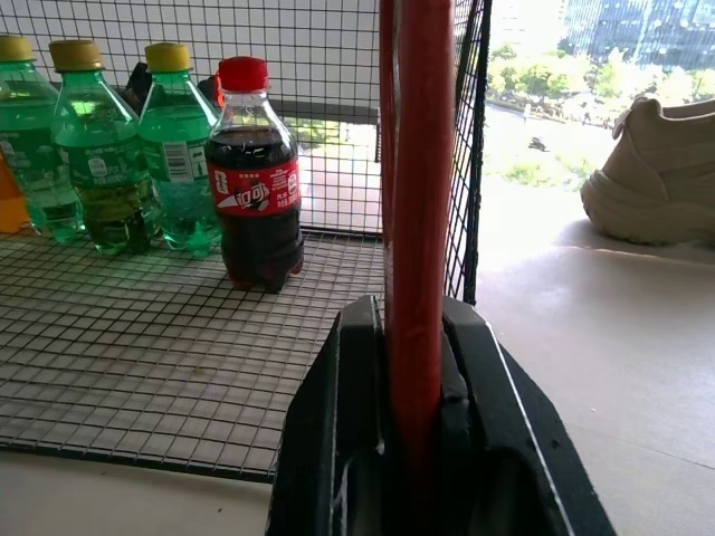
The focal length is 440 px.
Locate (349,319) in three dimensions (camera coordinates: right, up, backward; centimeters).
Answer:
(0.0, -0.9, -7.8)

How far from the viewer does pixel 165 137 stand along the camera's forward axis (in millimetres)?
317

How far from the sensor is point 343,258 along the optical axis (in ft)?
1.228

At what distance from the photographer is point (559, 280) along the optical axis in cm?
35.4

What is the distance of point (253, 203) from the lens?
290mm

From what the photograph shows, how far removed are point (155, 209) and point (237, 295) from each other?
0.114 m

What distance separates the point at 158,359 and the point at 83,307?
0.288ft

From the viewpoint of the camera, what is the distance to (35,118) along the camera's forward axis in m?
0.334

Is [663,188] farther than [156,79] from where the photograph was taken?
Yes

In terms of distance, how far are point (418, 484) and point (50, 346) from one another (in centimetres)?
28.6

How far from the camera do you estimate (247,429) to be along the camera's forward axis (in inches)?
8.70

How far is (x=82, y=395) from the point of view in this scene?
0.780 ft

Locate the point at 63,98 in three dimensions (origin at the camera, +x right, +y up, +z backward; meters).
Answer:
(-0.209, 0.123, -0.318)

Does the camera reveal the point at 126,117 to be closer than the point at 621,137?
Yes

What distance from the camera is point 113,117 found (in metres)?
0.324

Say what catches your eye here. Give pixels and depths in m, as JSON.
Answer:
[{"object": "opener", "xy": [417, 222], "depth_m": 0.057}]

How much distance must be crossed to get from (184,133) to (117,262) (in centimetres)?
12.4

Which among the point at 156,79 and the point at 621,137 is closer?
the point at 156,79
